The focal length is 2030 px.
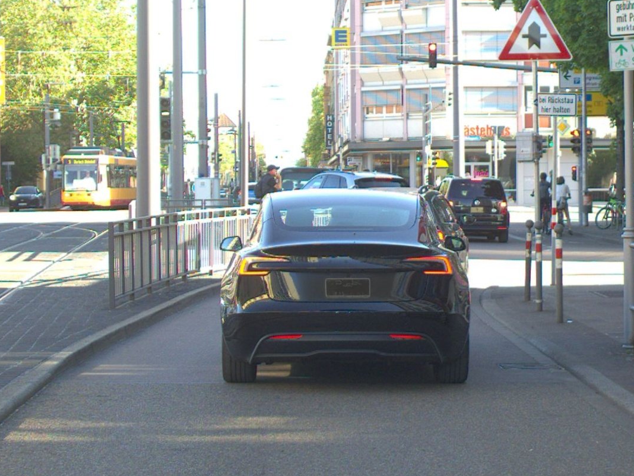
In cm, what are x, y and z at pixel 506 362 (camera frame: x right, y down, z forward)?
(160, 105, 1718)

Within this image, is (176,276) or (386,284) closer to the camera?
(386,284)

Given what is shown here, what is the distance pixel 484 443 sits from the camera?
1195cm

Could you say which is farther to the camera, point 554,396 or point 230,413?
point 554,396

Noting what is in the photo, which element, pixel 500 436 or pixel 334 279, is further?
pixel 334 279

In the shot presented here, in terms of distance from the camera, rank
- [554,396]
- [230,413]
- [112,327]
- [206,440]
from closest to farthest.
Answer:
[206,440] → [230,413] → [554,396] → [112,327]

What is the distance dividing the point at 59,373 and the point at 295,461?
468 cm

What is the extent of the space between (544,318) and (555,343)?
138 inches

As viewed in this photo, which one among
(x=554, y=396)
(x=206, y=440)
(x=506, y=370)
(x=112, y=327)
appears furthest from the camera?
(x=112, y=327)

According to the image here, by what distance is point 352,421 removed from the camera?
42.7ft

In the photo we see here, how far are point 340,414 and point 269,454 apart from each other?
2054mm

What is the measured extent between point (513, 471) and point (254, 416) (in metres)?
2.76

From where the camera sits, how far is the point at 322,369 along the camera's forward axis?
1423 cm

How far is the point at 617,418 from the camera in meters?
13.2

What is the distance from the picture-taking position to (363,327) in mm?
14119

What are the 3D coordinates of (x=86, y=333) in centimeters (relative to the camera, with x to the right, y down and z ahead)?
(-215, 88, 1893)

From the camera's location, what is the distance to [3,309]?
76.4 feet

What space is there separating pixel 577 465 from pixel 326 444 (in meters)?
1.61

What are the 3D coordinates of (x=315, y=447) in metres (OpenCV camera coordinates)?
(-0.01, 1.19, 11.61)

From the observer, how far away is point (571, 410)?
13618 mm

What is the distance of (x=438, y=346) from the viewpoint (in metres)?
14.2

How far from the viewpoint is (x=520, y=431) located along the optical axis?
12547 mm

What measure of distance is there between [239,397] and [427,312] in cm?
148
